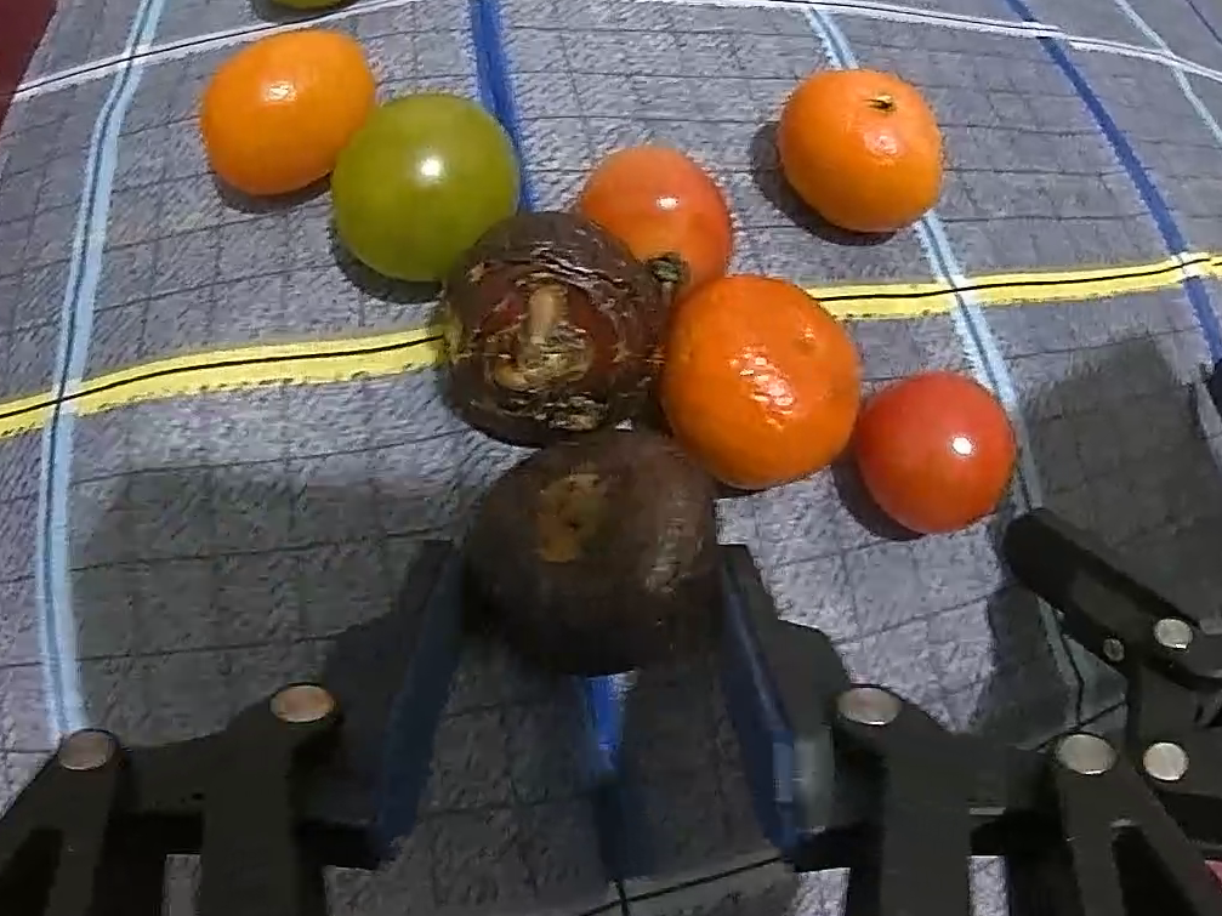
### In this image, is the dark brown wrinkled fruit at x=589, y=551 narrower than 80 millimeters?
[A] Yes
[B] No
A

